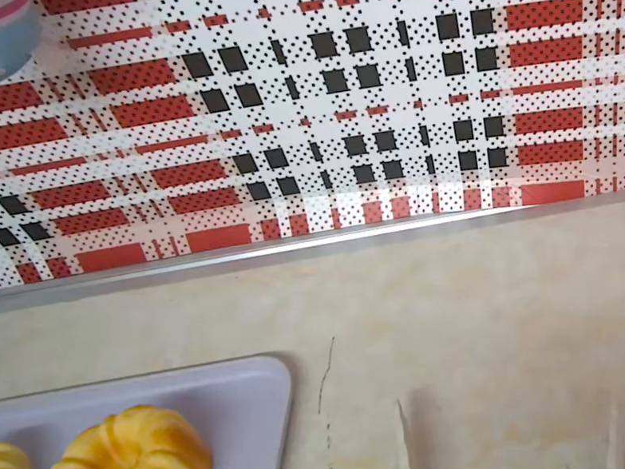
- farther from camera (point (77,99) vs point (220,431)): point (77,99)
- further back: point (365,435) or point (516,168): point (516,168)
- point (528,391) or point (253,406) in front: point (528,391)
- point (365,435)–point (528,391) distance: 0.120 meters
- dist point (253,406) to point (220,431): 0.026 meters
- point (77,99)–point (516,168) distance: 0.405 meters
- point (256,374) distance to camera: 0.473 meters
